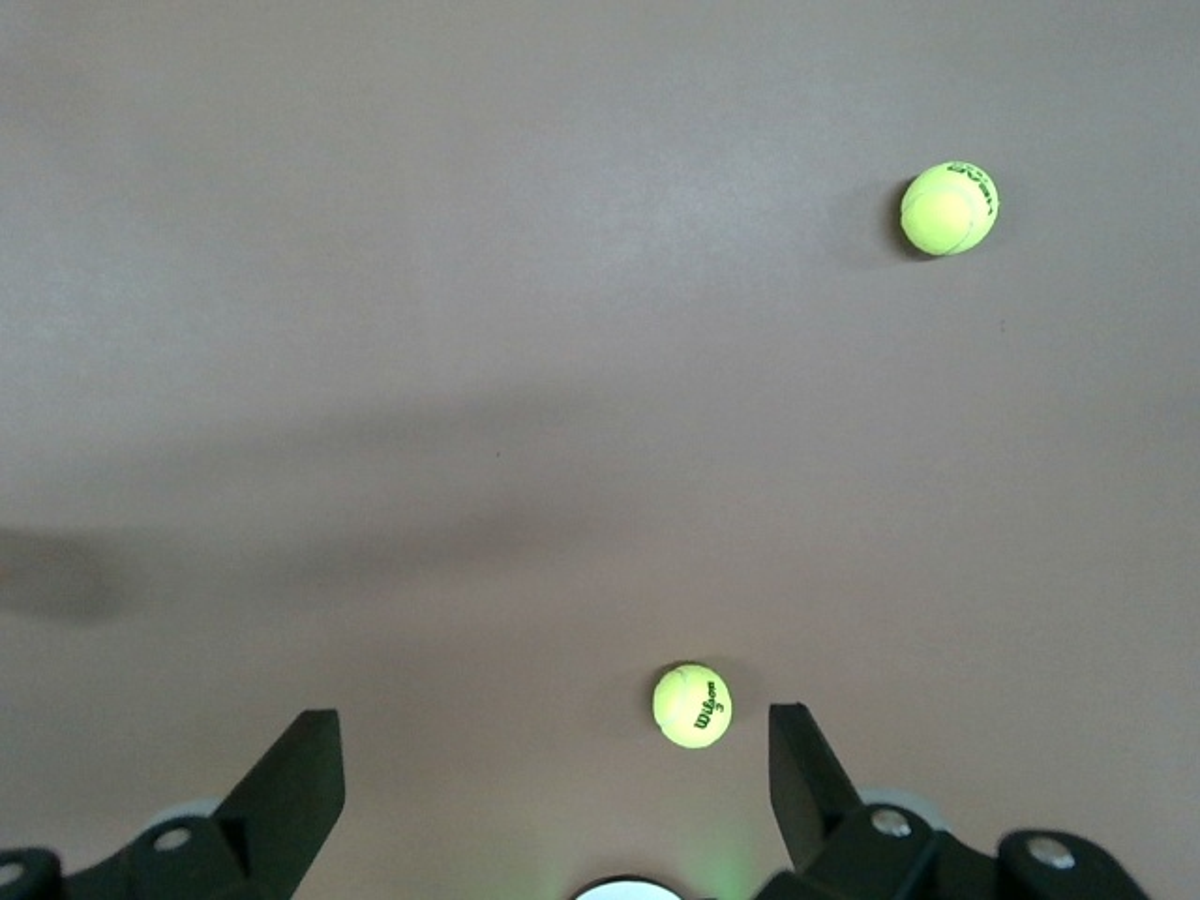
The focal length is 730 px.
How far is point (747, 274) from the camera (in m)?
0.586
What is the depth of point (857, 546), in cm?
63.9
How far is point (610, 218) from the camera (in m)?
0.574
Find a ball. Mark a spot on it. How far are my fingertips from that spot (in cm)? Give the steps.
Where the fingertips would meet: at (556, 717), depth ~ 16.4 cm
Ball: at (951, 201), depth ~ 52.2 cm
Forward = object depth - fingertip depth = 52.2 - 16.4 = 35.8 cm
Right of the fingertips ~ 26.2 cm
Down from the fingertips ~ -24.2 cm
Straight-line distance = sqrt(forward**2 + right**2 + down**2) = sqrt(35.8**2 + 26.2**2 + (-24.2)**2) = 50.5 cm
